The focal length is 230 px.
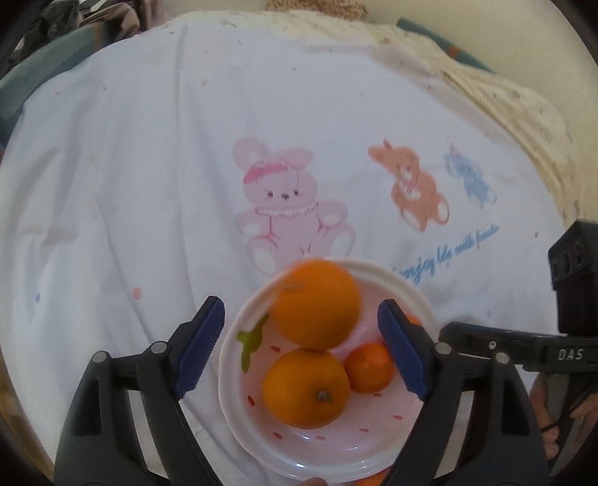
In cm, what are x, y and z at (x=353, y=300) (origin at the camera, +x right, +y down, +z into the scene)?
(3.6, 4.1, 15.0)

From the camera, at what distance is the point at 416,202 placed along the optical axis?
10.13 inches

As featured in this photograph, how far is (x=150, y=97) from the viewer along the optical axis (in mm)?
227

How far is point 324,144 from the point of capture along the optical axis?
26.5cm

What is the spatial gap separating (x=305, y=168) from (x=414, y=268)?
0.525 feet

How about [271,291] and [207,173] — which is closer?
[271,291]

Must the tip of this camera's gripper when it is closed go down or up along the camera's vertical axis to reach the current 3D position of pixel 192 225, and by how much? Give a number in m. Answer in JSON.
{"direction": "up", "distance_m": 0.047}

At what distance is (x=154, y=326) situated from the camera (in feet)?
0.471

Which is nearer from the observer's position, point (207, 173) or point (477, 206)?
point (207, 173)

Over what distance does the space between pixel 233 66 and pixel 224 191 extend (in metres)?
0.268

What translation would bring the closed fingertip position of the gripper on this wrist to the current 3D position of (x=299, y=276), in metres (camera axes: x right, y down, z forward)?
(-0.001, -0.008, 0.037)

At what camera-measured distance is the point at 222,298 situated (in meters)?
0.170

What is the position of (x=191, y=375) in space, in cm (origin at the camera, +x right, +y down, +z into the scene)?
(-4.0, 5.0, 6.7)

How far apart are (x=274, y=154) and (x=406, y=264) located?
0.609 feet

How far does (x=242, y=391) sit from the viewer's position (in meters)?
0.137

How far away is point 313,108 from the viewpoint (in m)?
0.293

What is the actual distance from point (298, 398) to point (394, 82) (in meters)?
0.602

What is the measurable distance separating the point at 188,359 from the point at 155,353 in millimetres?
13

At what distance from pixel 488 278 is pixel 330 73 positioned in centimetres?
44.5

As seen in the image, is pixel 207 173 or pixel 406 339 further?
pixel 207 173

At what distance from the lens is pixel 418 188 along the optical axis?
26.9cm

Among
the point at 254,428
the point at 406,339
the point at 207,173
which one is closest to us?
the point at 406,339

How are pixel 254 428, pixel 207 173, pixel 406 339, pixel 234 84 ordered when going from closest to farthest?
pixel 406 339, pixel 254 428, pixel 207 173, pixel 234 84

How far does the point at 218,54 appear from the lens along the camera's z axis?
0.305 meters

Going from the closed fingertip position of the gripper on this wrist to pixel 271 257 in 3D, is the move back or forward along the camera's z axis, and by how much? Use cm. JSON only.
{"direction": "forward", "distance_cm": 7.0}

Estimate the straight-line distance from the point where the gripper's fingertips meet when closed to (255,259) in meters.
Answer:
0.078

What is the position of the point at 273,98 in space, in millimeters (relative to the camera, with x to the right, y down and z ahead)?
(-38, -204, 286)
